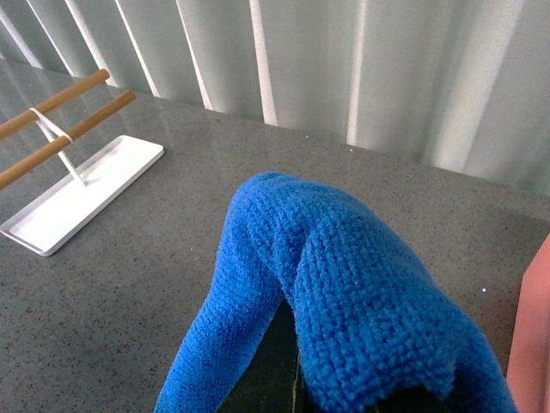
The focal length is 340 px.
Q: Please report the distance between the lens and the rack near 78,172. Measure in meters. Format: JSON
A: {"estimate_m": 0.572}
Q: What's the as-the-crow-flies distance from point 386,109 to the towel near 344,285 in meters? Format: JSON
A: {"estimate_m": 0.495}
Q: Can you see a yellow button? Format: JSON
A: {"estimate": false}
Q: Find the salmon-pink bin. Give the pixel, then the depth in meters. Format: JSON
A: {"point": [533, 336], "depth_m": 0.269}
